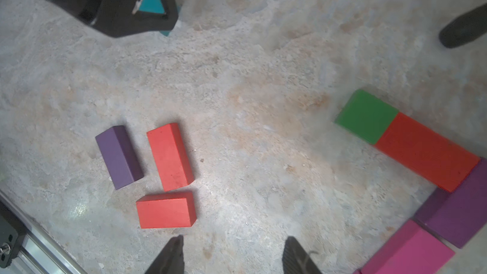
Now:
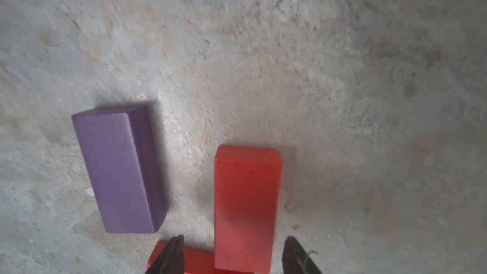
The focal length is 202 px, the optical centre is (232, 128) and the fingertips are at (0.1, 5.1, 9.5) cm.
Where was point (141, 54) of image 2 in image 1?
[117, 105]
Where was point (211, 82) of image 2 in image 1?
[143, 105]
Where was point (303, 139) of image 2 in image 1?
[185, 113]
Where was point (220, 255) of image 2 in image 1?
[164, 182]
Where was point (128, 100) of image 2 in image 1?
[115, 125]
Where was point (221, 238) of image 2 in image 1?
[162, 173]
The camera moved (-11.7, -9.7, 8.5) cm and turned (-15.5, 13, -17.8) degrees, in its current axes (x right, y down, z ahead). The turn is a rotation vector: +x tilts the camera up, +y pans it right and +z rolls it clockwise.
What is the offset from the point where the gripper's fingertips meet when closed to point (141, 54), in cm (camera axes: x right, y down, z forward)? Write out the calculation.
Match in image 1: (117, 105)
Lens distortion: small
Without the rotation = (117, 105) rotated by (15.5, -13, 17.8) degrees = (56, -18)
Disparity in x = 56 - 141 = -85 px
Pixels from centre = 56 - 232 = -176 px
Depth = (focal length × move right - pixels from centre × move ahead) / disparity = (202 × (-11.7) - (-176) × 8.5) / (-85) = (-2363.4 - (-1496)) / (-85) = -867.4 / (-85) = 10.2 cm
Right of the camera ≈ -4.6 cm
Down from the camera ≈ -3.4 cm
From the fingertips = (right, down, depth) - fingertips = (-4.6, -3.4, 10.2) - (0.1, 5.1, 9.5) = (-4.7, -8.5, 0.7) cm
Between the fingers? no
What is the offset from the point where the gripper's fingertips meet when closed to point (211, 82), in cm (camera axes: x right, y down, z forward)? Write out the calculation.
Match in image 1: (143, 105)
Lens distortion: small
Without the rotation = (143, 105) rotated by (15.5, -13, 17.8) degrees = (93, -3)
Disparity in x = 93 - 211 = -118 px
Pixels from centre = 93 - 232 = -139 px
Depth = (focal length × move right - pixels from centre × move ahead) / disparity = (202 × (-11.7) - (-139) × 8.5) / (-118) = (-2363.4 - (-1181.5)) / (-118) = -1181.9 / (-118) = 10.0 cm
Right of the camera ≈ -1.0 cm
Down from the camera ≈ -2.1 cm
From the fingertips = (right, down, depth) - fingertips = (-1.0, -2.1, 10.0) - (0.1, 5.1, 9.5) = (-1.1, -7.2, 0.5) cm
Between the fingers? no
